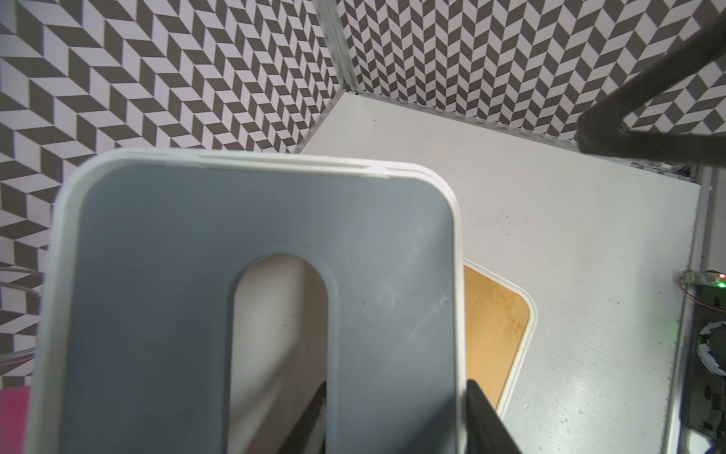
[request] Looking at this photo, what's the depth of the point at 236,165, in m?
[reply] 0.091 m.
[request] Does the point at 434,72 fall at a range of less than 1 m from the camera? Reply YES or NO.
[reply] YES.
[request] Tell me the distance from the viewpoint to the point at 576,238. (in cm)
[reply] 37.3 cm.
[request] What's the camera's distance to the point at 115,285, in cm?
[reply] 8.6 cm.
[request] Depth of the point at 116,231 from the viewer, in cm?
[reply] 8.7 cm.
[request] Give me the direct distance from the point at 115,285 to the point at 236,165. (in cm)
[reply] 5.2 cm.
